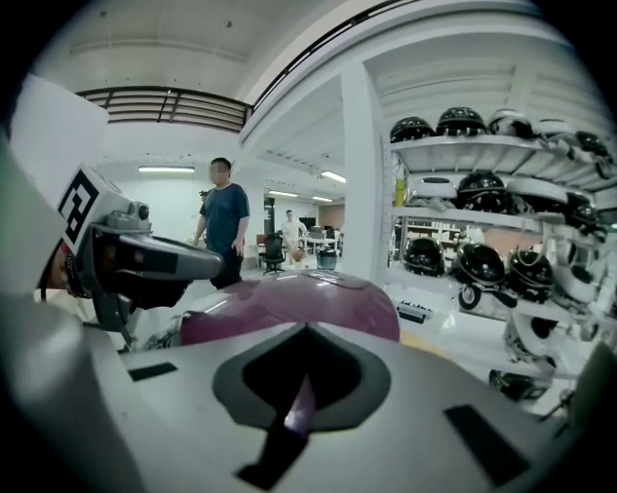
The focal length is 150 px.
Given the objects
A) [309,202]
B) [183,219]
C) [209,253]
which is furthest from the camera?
[309,202]

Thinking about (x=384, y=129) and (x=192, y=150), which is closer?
(x=384, y=129)

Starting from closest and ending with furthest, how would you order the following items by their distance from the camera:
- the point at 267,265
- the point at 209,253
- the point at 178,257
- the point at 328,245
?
the point at 178,257, the point at 209,253, the point at 267,265, the point at 328,245

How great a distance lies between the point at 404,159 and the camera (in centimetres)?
89.6

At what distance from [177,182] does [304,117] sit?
319.0cm

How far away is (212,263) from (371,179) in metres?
0.899

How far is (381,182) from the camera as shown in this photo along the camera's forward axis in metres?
0.825

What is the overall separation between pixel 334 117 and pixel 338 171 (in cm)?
228.3

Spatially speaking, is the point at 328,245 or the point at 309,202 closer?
the point at 328,245

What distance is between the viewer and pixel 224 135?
7.000ft

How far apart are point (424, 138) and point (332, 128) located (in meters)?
1.846

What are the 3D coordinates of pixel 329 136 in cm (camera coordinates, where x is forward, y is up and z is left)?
(219.2, 190.1, -37.0)

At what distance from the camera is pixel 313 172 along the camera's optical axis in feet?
12.053

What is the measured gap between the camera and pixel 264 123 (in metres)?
1.687

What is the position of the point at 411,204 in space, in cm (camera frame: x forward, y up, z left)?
(78.2, 26.4, -63.8)

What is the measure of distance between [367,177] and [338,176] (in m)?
2.704

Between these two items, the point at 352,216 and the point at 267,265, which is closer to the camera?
the point at 352,216

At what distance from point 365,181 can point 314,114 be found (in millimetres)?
1462

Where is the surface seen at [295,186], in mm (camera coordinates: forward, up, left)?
(5490, 2343, 494)

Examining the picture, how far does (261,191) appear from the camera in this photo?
4069mm

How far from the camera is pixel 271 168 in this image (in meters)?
3.661

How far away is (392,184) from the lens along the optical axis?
2.651ft

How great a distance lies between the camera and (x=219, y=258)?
134 millimetres
